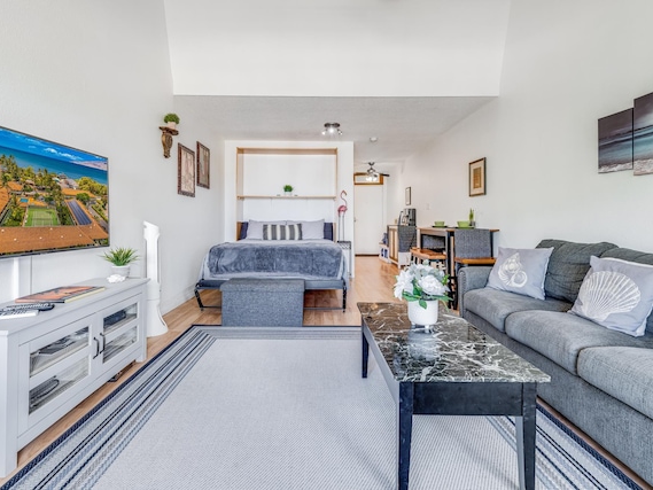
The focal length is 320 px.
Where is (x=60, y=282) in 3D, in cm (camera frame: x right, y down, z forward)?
(-178, 25, 215)

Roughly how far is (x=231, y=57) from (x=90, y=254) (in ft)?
8.84

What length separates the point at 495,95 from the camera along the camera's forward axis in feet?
12.7

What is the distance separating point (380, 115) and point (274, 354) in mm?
3533

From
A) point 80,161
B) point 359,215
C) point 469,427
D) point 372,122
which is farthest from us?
point 359,215

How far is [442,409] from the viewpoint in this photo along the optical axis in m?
1.18

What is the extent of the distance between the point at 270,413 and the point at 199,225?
359 centimetres

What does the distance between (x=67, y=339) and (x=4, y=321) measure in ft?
1.10

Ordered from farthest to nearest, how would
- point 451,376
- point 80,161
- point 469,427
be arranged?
point 80,161 → point 469,427 → point 451,376

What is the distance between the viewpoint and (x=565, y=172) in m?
2.90

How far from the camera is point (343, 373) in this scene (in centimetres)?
224

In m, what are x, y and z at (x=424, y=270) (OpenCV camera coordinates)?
(0.49, 0.13, 1.64)

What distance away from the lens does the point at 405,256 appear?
7200 millimetres

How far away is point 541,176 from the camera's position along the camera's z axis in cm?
321

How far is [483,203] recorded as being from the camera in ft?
14.1

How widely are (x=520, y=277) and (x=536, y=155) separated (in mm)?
1428

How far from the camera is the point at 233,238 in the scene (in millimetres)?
6043

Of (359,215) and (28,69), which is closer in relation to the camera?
(28,69)

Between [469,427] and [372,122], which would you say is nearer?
[469,427]

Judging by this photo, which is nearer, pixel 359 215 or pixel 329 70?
pixel 329 70

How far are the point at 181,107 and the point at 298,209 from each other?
2.77 metres

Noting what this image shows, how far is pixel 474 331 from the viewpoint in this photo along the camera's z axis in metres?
1.72

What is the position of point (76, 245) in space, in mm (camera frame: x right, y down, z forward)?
(-1670, 0, 2153)
